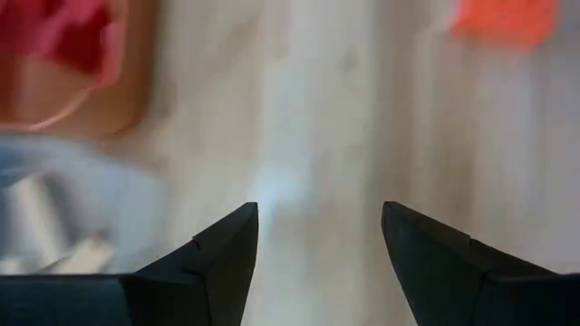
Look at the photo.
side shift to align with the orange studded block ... Right 15.9 cm
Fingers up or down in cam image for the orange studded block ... Up
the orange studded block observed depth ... 22.2 cm
